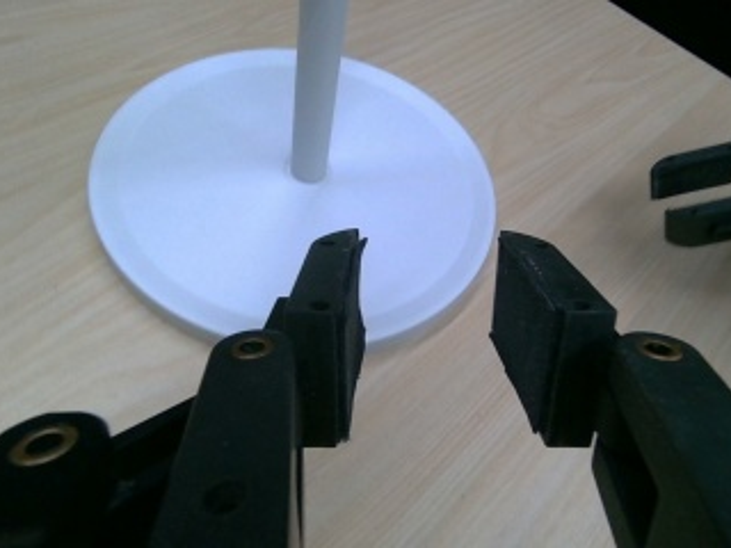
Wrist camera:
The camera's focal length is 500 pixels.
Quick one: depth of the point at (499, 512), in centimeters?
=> 19.8 centimeters
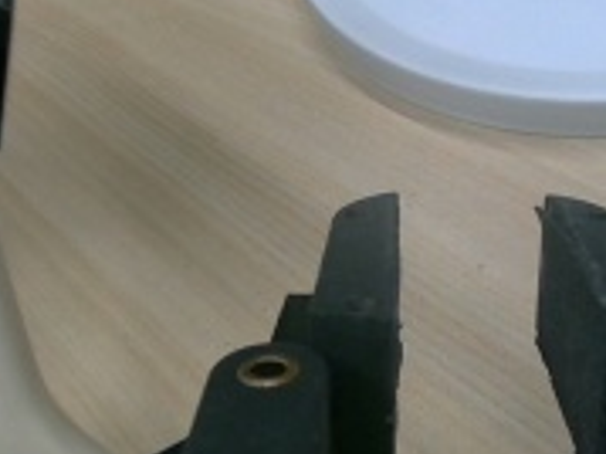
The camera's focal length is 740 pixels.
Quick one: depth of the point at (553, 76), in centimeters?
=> 17.5 centimeters
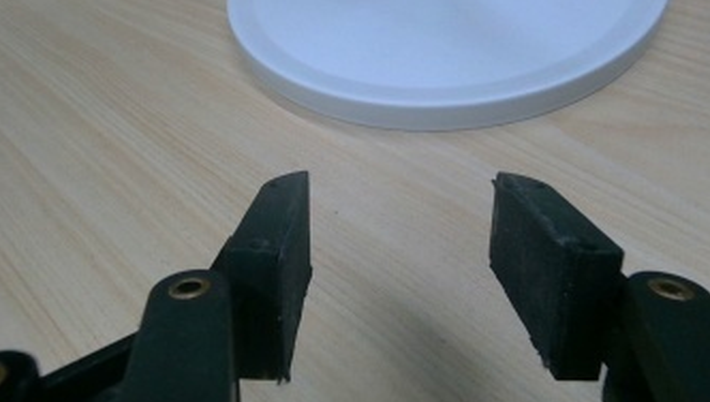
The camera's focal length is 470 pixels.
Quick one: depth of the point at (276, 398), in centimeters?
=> 12.8 centimeters
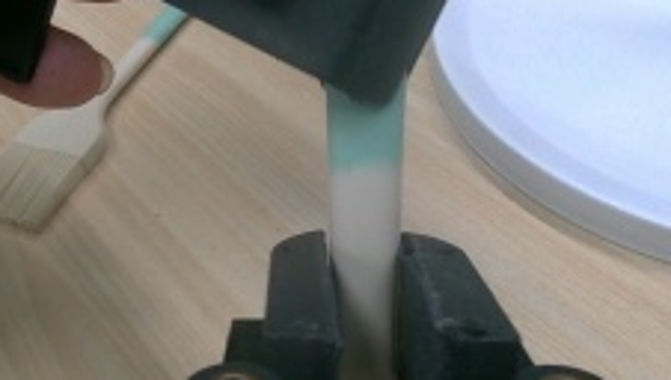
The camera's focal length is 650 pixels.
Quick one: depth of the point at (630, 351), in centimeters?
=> 16.1 centimeters
